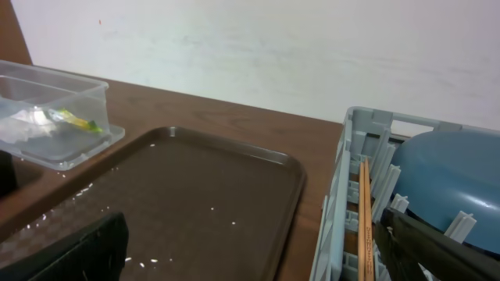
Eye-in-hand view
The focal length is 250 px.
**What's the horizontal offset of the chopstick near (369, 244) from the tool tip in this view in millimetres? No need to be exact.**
right by 133 millimetres

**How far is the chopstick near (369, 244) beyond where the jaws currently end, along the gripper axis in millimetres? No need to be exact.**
133 millimetres

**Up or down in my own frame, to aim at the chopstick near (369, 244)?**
down

